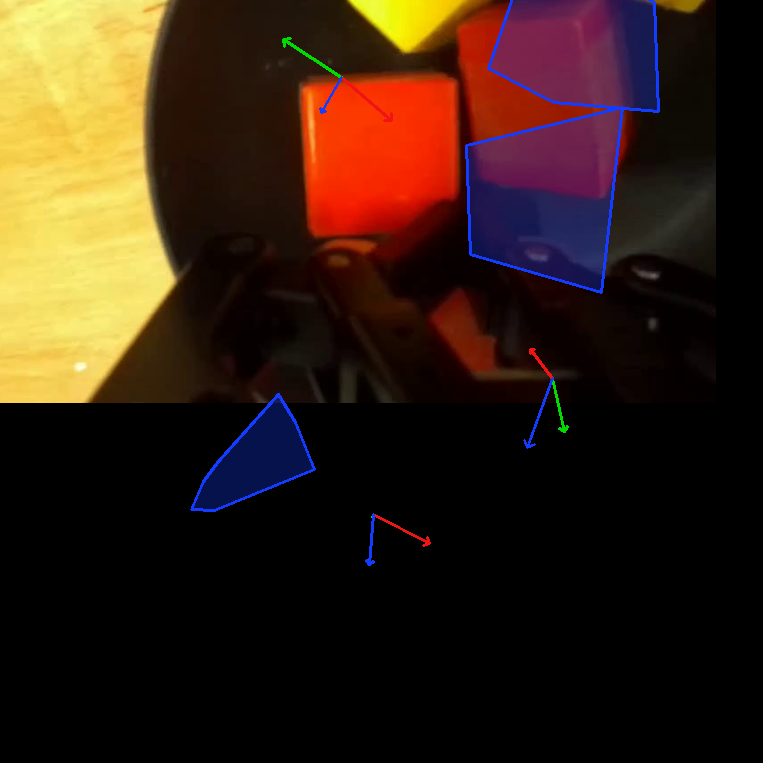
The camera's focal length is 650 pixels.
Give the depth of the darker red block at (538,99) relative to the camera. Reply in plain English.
Seen from the camera, the darker red block at (538,99) lies at a depth of 14 centimetres.
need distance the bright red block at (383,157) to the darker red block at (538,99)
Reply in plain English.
A straight line from the bright red block at (383,157) to the darker red block at (538,99) would be 4 centimetres long.
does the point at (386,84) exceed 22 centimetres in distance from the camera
No
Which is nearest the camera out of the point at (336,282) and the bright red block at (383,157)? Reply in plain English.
Comparing how far the point at (336,282) and the bright red block at (383,157) are from the camera, the nearer is the point at (336,282).
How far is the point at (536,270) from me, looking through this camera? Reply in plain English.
The point at (536,270) lies at roughly 13 centimetres from the camera.
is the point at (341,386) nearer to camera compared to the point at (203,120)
Yes
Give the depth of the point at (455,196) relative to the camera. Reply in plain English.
By my estimate, the point at (455,196) is 15 centimetres from the camera.
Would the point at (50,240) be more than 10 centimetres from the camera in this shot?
Yes
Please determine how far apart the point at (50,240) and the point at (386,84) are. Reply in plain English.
From the point at (50,240) to the point at (386,84) it is 16 centimetres.
